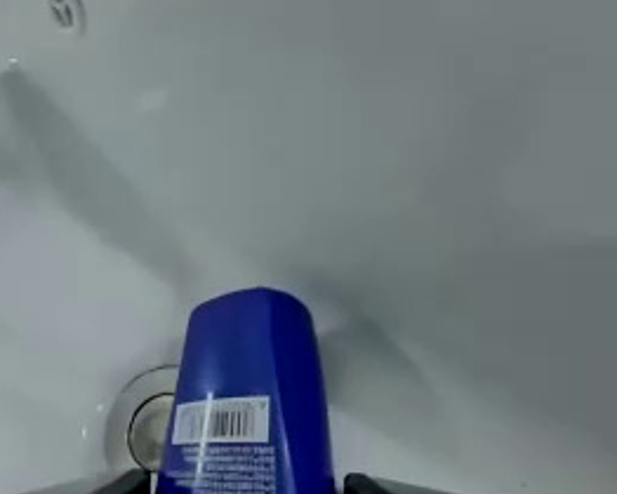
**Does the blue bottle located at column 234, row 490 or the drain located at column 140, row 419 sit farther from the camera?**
drain

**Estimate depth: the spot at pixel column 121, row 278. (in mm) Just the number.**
166

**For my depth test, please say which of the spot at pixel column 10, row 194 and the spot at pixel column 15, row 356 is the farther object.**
spot at pixel column 10, row 194

